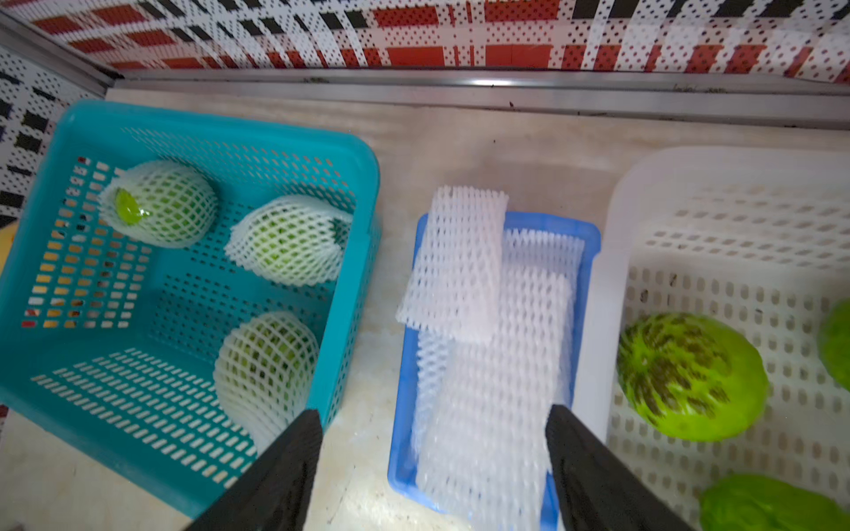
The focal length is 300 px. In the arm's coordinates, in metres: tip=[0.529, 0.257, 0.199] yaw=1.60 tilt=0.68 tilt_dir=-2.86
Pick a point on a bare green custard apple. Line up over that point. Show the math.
Bare green custard apple: pixel (692, 373)
Where the gripper would land: (458, 381)
Gap right in the image ≈ 0.133 m
Gap up in the image ≈ 0.007 m
Image right, in the arm's axes = (cos(yaw), sin(yaw)) = (cos(1.60), sin(1.60)) = (-0.029, 1.000)
Image up, in the arm's axes = (-sin(yaw), cos(yaw)) = (-1.000, -0.029)
Move = gap right · image right + gap up · image up = 0.133 · (-0.029, 1.000) + 0.007 · (-1.000, -0.029) = (-0.011, 0.133) m
New position = tip + move = (0.529, 0.257) + (-0.011, 0.133) = (0.518, 0.390) m
Distance to move = √((-0.011)² + 0.133²) = 0.133 m
Lined up already (within 0.02 m)? 0.133 ≥ 0.02, so no
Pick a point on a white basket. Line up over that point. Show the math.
White basket: pixel (727, 240)
Where the gripper would land: (458, 381)
Gap right in the image ≈ 0.188 m
Gap up in the image ≈ 0.089 m
Image right, in the arm's axes = (cos(yaw), sin(yaw)) = (cos(1.60), sin(1.60)) = (-0.029, 1.000)
Image up, in the arm's axes = (-sin(yaw), cos(yaw)) = (-1.000, -0.029)
Move = gap right · image right + gap up · image up = 0.188 · (-0.029, 1.000) + 0.089 · (-1.000, -0.029) = (-0.094, 0.185) m
New position = tip + move = (0.529, 0.257) + (-0.094, 0.185) = (0.435, 0.442) m
Distance to move = √((-0.094)² + 0.185²) = 0.208 m
Lined up already (within 0.02 m)? 0.208 ≥ 0.02, so no
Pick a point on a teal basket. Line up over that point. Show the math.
Teal basket: pixel (119, 314)
Where the gripper would land: (458, 381)
Gap right in the image ≈ -0.404 m
Gap up in the image ≈ 0.038 m
Image right, in the arm's axes = (cos(yaw), sin(yaw)) = (cos(1.60), sin(1.60)) = (-0.029, 1.000)
Image up, in the arm's axes = (-sin(yaw), cos(yaw)) = (-1.000, -0.029)
Move = gap right · image right + gap up · image up = -0.404 · (-0.029, 1.000) + 0.038 · (-1.000, -0.029) = (-0.026, -0.405) m
New position = tip + move = (0.529, 0.257) + (-0.026, -0.405) = (0.503, -0.148) m
Distance to move = √((-0.026)² + (-0.405)²) = 0.406 m
Lined up already (within 0.02 m)? 0.406 ≥ 0.02, so no
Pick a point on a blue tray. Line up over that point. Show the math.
Blue tray: pixel (518, 220)
Where the gripper would land: (458, 381)
Gap right in the image ≈ 0.042 m
Gap up in the image ≈ 0.103 m
Image right, in the arm's axes = (cos(yaw), sin(yaw)) = (cos(1.60), sin(1.60)) = (-0.029, 1.000)
Image up, in the arm's axes = (-sin(yaw), cos(yaw)) = (-1.000, -0.029)
Move = gap right · image right + gap up · image up = 0.042 · (-0.029, 1.000) + 0.103 · (-1.000, -0.029) = (-0.104, 0.039) m
New position = tip + move = (0.529, 0.257) + (-0.104, 0.039) = (0.425, 0.296) m
Distance to move = √((-0.104)² + 0.039²) = 0.111 m
Lined up already (within 0.02 m)? 0.111 ≥ 0.02, so no
